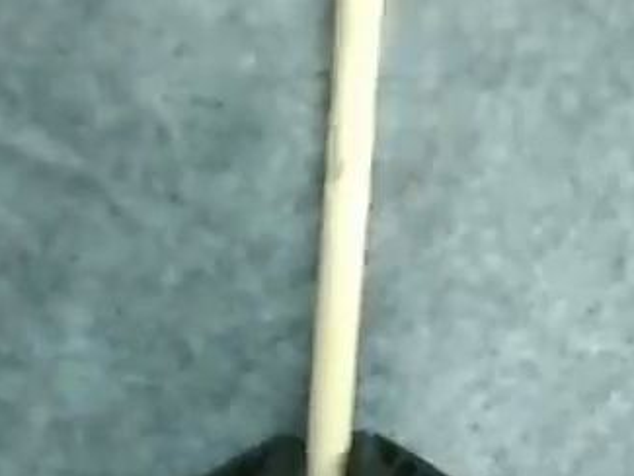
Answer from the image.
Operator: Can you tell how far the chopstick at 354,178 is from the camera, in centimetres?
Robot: 13.8
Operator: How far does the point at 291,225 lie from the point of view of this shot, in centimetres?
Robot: 13.8
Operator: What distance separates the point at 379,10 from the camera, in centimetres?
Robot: 14.0
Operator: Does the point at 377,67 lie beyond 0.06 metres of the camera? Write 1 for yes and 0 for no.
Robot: 1
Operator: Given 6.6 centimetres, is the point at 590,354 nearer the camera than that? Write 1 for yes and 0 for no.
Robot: 0
